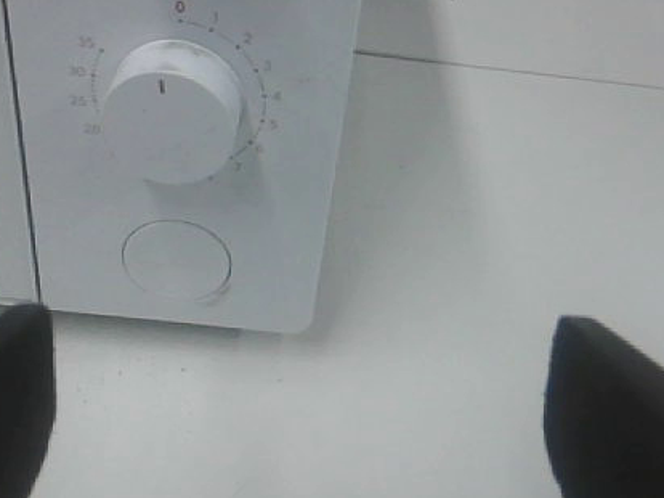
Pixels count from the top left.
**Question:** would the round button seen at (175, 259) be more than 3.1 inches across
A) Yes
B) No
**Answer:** B)

